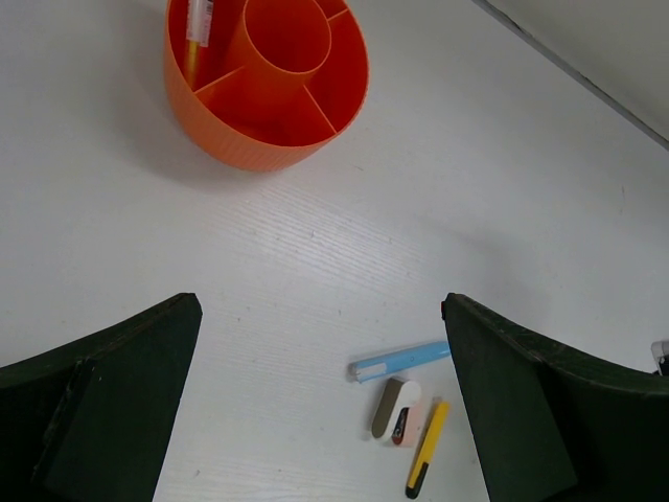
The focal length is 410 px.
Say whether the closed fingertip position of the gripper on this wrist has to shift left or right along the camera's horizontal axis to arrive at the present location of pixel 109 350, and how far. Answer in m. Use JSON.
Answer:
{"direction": "left", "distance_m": 0.046}

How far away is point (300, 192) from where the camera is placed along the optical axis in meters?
0.391

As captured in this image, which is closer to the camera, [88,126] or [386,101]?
[88,126]

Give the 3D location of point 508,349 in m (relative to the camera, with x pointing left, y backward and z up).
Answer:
(-0.040, -0.095, -0.022)

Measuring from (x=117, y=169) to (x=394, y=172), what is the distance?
0.867ft

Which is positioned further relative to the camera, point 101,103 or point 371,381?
point 371,381

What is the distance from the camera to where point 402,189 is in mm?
442

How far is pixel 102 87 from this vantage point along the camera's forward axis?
0.323 meters

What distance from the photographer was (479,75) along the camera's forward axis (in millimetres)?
505

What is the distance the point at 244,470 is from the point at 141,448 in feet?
0.918

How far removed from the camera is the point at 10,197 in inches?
11.51

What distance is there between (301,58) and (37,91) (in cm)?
20.0

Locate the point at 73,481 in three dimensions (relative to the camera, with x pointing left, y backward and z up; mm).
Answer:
(52, -80, -45)

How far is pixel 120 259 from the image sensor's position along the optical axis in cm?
32.0

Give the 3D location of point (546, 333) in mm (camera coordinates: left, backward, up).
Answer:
(-270, -526, -99)

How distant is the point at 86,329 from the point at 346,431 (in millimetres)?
245

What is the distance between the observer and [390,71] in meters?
0.446

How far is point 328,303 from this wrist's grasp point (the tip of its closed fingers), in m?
0.248

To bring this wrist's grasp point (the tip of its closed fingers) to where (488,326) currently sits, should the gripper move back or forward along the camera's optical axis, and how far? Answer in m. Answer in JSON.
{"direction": "back", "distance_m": 0.041}

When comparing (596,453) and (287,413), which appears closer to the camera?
(596,453)

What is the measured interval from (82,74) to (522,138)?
1.608ft

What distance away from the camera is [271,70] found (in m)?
0.265

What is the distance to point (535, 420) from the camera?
0.271 ft

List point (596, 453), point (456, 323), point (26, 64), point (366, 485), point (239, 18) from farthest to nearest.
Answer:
point (366, 485) > point (26, 64) > point (239, 18) > point (456, 323) > point (596, 453)

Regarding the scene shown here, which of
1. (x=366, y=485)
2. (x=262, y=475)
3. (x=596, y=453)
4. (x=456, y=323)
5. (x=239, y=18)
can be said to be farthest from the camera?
(x=366, y=485)

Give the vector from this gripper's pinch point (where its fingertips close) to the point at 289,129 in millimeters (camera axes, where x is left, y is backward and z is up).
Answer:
(34, -189, 122)

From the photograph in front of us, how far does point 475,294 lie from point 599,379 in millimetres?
424
